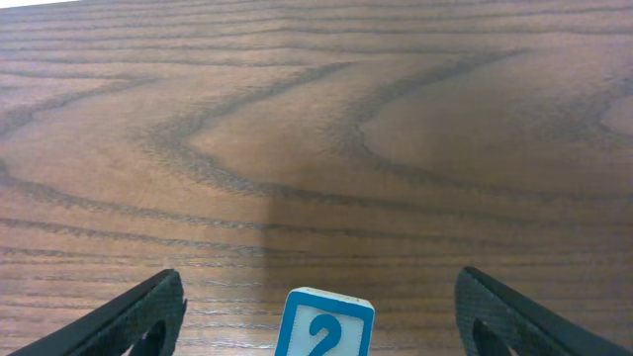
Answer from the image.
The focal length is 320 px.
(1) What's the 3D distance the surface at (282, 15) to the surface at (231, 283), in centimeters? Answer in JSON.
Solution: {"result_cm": 14.8}
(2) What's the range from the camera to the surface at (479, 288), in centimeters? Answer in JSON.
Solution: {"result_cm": 8.1}
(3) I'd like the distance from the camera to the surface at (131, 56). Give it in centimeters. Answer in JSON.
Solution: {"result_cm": 18.7}
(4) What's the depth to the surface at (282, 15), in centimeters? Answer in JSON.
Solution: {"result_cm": 18.4}
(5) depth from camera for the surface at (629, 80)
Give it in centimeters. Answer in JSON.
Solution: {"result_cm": 15.1}
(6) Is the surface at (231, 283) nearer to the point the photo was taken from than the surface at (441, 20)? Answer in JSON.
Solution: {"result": true}
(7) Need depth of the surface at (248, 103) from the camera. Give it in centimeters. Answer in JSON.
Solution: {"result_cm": 16.9}
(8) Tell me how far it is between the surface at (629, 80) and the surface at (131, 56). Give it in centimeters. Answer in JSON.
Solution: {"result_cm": 26.1}
